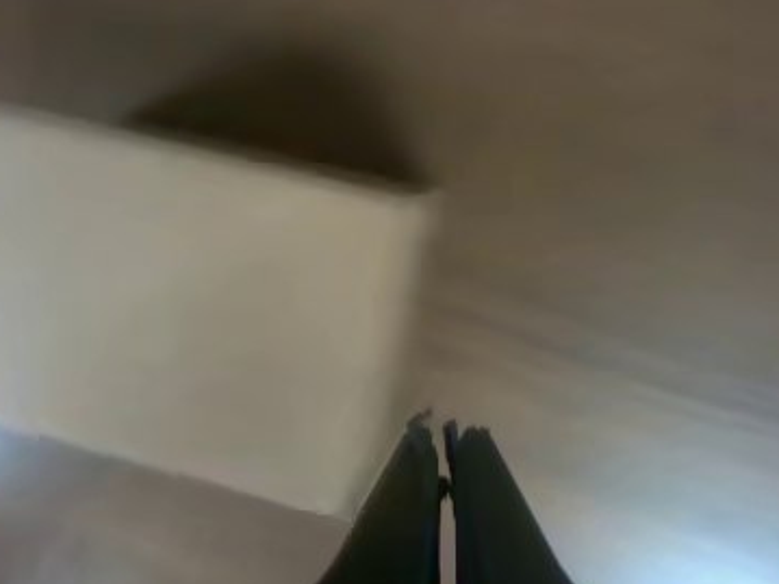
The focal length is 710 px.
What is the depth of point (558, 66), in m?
0.370
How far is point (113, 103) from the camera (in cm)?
40.0
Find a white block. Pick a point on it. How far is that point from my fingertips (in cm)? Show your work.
Where the fingertips would meet: at (447, 462), depth: about 9.5 cm
White block: at (174, 318), depth: about 28.9 cm
Ahead = object depth - fingertip depth = 28.9 - 9.5 = 19.4 cm
Right of the fingertips: about -11.3 cm
Down from the fingertips: about 1.2 cm
Distance = sqrt(ahead^2 + right^2 + down^2) = sqrt(19.4^2 + (-11.3)^2 + 1.2^2) = 22.5 cm
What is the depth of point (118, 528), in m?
0.411
